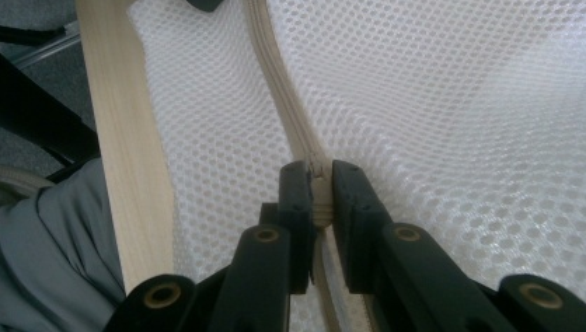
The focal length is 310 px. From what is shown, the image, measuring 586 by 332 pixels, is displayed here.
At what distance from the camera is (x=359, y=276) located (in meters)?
0.074

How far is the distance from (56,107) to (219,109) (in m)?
0.297

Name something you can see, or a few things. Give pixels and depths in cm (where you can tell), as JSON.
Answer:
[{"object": "mesh", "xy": [321, 83]}, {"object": "slider", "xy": [317, 168], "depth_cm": 10.0}]

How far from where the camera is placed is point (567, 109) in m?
0.122

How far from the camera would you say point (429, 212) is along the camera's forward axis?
0.332 feet

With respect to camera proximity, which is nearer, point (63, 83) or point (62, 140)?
point (62, 140)

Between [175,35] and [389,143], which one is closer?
[389,143]

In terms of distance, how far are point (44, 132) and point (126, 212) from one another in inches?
11.10

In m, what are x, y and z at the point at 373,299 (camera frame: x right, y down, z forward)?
(0.019, 0.031, 0.072)

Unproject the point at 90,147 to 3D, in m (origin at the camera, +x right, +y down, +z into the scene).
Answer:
(-0.262, -0.024, 0.390)

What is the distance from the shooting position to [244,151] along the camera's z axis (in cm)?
12.1

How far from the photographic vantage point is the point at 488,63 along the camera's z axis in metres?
0.142

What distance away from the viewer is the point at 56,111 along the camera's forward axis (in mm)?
338

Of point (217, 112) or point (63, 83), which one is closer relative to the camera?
point (217, 112)

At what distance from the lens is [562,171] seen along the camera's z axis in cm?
11.1

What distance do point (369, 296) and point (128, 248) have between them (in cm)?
13.0

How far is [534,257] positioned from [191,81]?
6.35 inches

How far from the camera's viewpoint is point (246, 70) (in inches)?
6.06
